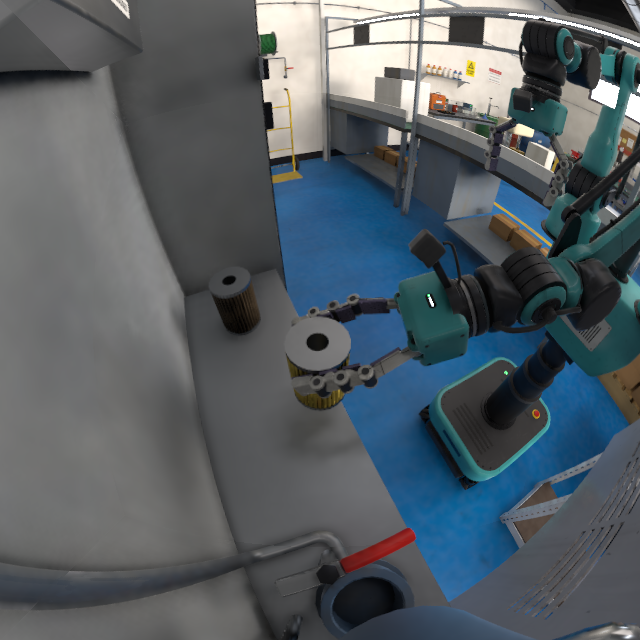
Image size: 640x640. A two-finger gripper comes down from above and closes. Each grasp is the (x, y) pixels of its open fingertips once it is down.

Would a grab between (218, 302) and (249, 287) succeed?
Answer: No

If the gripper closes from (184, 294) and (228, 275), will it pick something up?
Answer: No

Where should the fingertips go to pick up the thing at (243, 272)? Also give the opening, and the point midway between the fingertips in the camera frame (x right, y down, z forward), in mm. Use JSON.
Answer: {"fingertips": [[208, 302], [258, 285]], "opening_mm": 90, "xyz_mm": [-144, -43, 467]}

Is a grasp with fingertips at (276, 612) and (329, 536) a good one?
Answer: Yes

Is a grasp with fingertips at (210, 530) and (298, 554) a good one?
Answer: No

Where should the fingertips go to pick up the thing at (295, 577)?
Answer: [[300, 556], [317, 595]]

